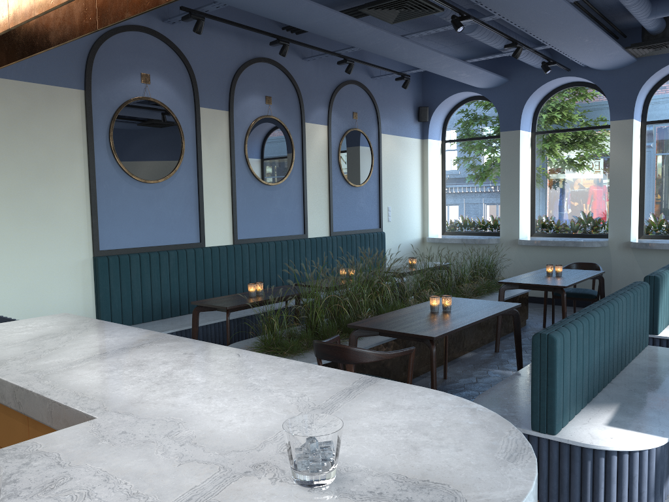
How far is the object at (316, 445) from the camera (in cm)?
104.5
